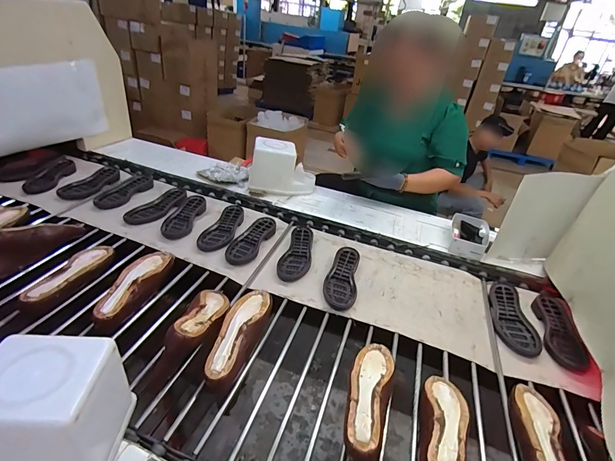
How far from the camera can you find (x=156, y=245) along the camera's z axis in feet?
3.351

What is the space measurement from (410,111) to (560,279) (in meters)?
0.779

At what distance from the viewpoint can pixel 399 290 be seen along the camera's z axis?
0.963 m

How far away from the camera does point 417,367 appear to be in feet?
2.478

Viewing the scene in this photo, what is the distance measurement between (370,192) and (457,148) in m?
0.367

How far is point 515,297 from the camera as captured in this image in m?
0.946

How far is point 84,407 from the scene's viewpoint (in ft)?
1.398

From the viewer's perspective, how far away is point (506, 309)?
92.6cm

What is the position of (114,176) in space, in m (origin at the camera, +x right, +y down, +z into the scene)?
(-0.785, -0.220, 1.393)

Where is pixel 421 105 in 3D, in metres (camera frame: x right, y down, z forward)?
(0.443, -0.486, 1.331)

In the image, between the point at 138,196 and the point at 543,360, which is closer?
the point at 543,360

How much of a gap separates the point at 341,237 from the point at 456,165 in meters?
0.539

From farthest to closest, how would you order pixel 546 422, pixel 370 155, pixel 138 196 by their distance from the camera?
pixel 370 155 → pixel 138 196 → pixel 546 422

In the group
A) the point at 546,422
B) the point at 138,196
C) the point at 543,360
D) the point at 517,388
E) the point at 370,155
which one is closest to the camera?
the point at 546,422

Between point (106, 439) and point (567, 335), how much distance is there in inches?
39.51

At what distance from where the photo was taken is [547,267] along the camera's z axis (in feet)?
3.422

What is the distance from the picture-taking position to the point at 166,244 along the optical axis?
103.2 centimetres

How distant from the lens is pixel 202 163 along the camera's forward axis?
4.917 feet

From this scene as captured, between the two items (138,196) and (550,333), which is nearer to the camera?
(550,333)

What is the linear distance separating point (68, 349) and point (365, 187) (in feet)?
3.752

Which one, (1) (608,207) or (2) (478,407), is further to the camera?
(1) (608,207)

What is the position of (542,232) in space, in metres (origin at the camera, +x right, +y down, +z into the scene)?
(0.744, 0.008, 1.087)

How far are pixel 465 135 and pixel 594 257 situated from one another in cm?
62.0
